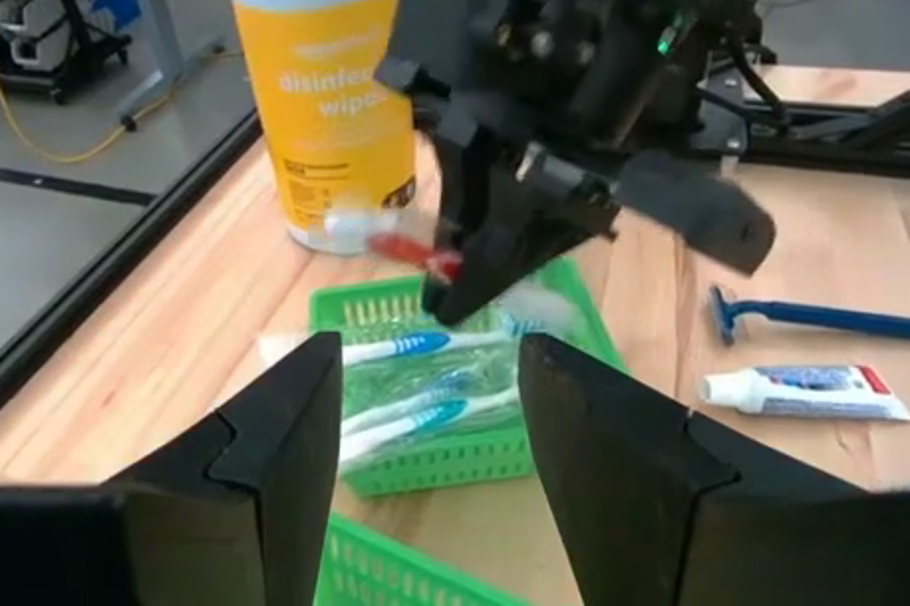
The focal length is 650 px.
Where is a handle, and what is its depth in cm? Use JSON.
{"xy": [895, 326], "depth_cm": 36.4}
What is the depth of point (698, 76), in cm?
49.8
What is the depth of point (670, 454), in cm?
6.5
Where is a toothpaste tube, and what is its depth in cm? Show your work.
Position in the image: (783, 390)
Endpoints: (700, 386), (892, 394)
Apparent span = sqrt((892 - 700)**2 + (394 - 386)**2) = 192 px
Actual span ~ 9.8 cm
Depth = focal length * actual span / apparent span = 650 * 9.8 / 192 = 33.2 cm
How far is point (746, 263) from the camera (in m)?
0.201
